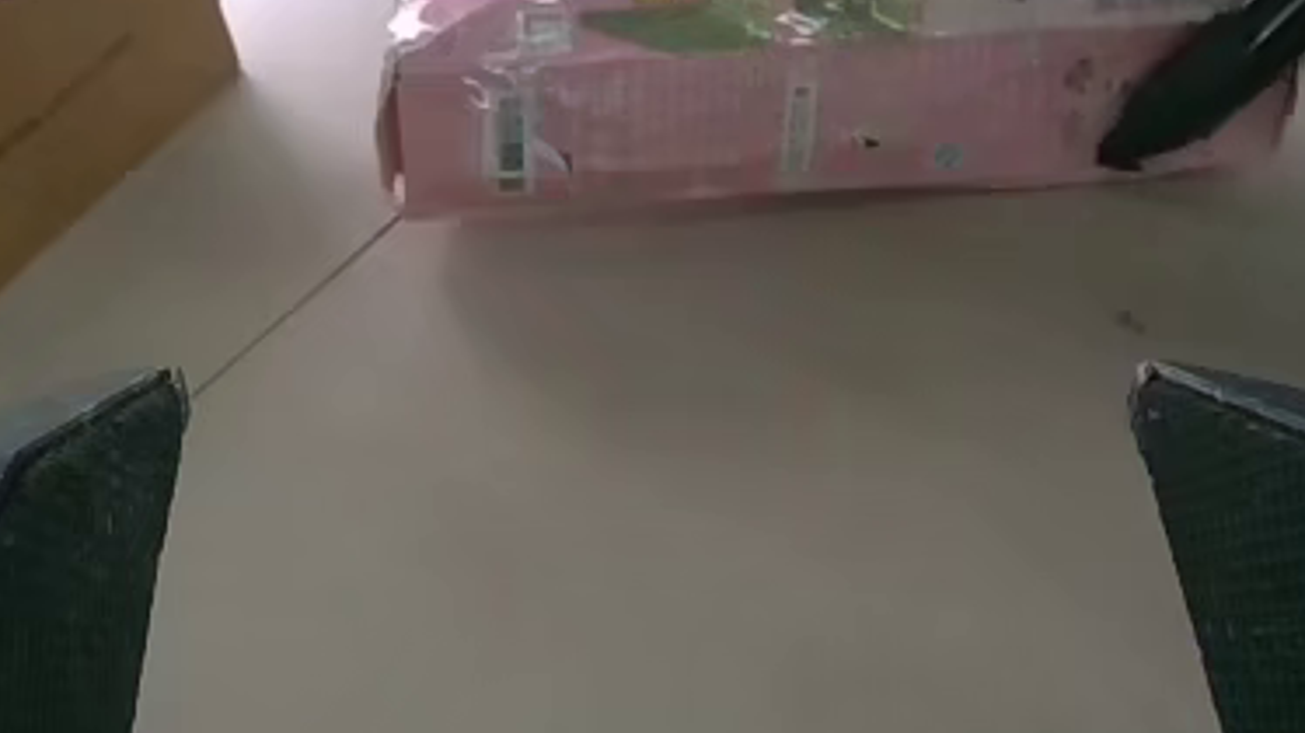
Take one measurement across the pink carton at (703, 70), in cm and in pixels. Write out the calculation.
Actual size: about 22.1 cm
Edges: (386, 86), (1173, 47)
Size in pixels = sqrt((1173 - 386)^2 + (86 - 47)^2) = 788 px
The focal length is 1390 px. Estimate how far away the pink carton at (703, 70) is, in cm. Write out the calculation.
Distance from the camera = focal length * actual size / size in pixels = 1390 * 22.1 / 788 = 39.0 cm
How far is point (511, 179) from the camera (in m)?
0.40
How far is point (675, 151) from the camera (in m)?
0.40
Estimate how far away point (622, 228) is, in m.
0.41
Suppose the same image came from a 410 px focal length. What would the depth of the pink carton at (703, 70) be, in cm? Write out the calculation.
Distance from the camera = focal length * actual size / size in pixels = 410 * 22.1 / 788 = 11.5 cm
